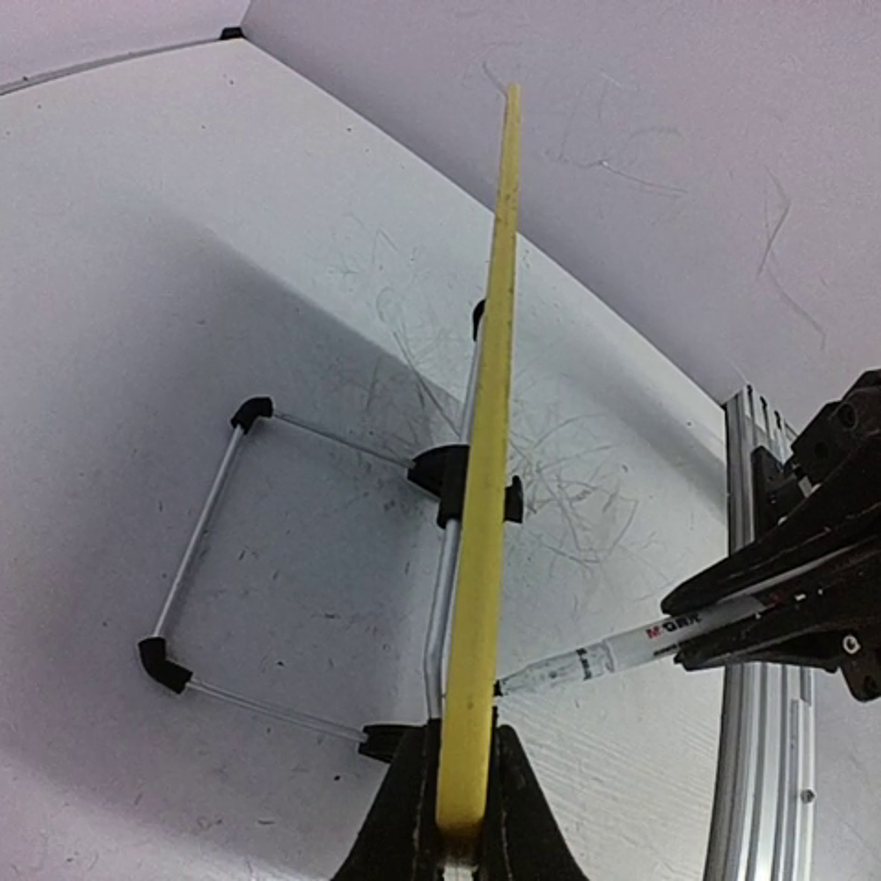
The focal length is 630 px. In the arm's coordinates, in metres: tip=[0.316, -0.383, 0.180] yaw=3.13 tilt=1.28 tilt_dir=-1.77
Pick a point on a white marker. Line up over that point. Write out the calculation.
White marker: at (630, 650)
Going straight down, the gripper lands at: (233, 825)
Gap right in the image ≈ 0.055 m
Gap up in the image ≈ 0.035 m
Image right, in the arm's axes = (cos(yaw), sin(yaw)) = (cos(3.13), sin(3.13)) = (-1.000, 0.012)
Image up, in the arm's axes = (-sin(yaw), cos(yaw)) = (-0.012, -1.000)
Move = gap right × image right + gap up × image up = 0.055 × (-1.000, 0.012) + 0.035 × (-0.012, -1.000) = (-0.055, -0.034) m
Goal = tip + move = (0.316, -0.383) + (-0.055, -0.034) = (0.261, -0.417) m
Distance to move = √((-0.055)² + (-0.034)²) = 0.065 m
Lined up already (within 0.02 m)? 0.065 ≥ 0.02, so no
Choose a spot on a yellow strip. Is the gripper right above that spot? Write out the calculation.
Yellow strip: at (467, 735)
Going straight down, the gripper lands at: (233, 825)
Gap right in the image ≈ -0.016 m (measured in the arm's xy plane; from this camera angle, the point appears right of the landing spot)
Gap up in the image ≈ -0.006 m (measured in the arm's xy plane; from this camera angle, the point appears above the landing spot)
Image right, in the arm's axes = (cos(yaw), sin(yaw)) = (cos(3.13), sin(3.13)) = (-1.000, 0.012)
Image up, in the arm's axes = (-sin(yaw), cos(yaw)) = (-0.012, -1.000)
Move = gap right × image right + gap up × image up = -0.016 × (-1.000, 0.012) + (-0.006) × (-0.012, -1.000) = (0.016, 0.006) m
Goal = tip + move = (0.316, -0.383) + (0.016, 0.006) = (0.332, -0.377) m
Distance to move = √(0.016² + 0.006²) = 0.017 m
Lined up (within 0.02 m)? 0.017 < 0.02, so yes
